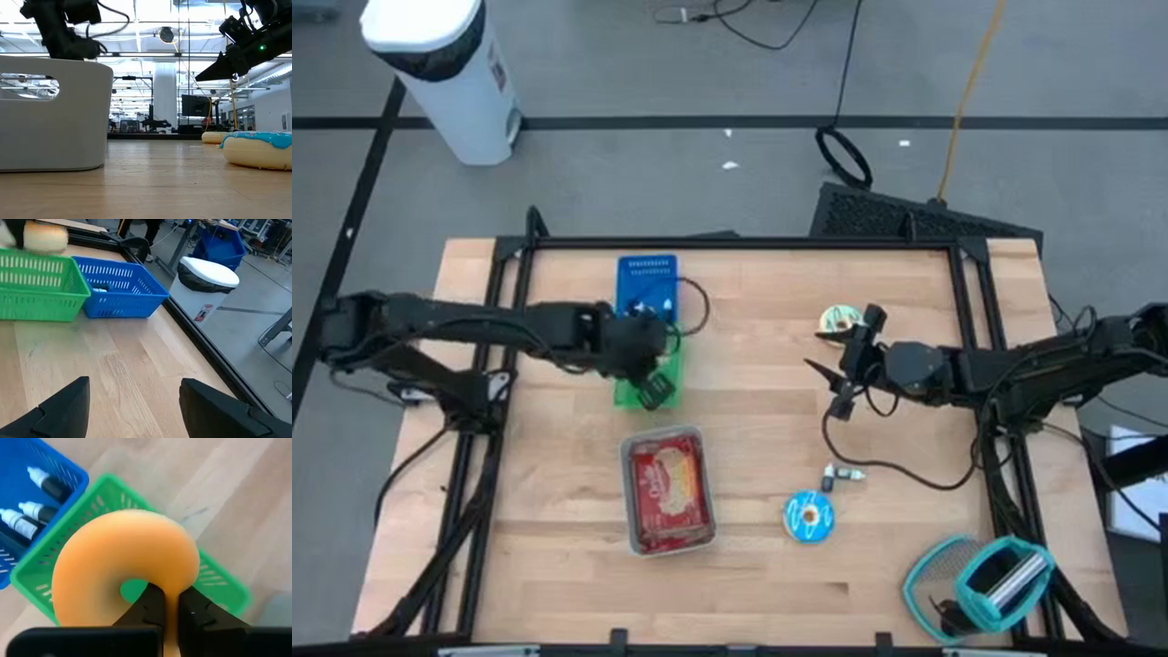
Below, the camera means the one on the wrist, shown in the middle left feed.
Operator: Relative to my gripper, is the doughnut at [45, 237] on the left or the right?
Robot: left
Operator: How much more forward travel do the fingers need to be level with the doughnut at [45, 237], in inches?
Robot: 9.0 inches
Operator: Robot: what's my move to the green basket at [25, 283] in my own frame, on all axes, in inches?
Robot: left by 5.8 inches, then up by 0.4 inches, then forward by 12.2 inches
Operator: tell me up or down in the wrist image to point at the doughnut at [45, 237]
Robot: up
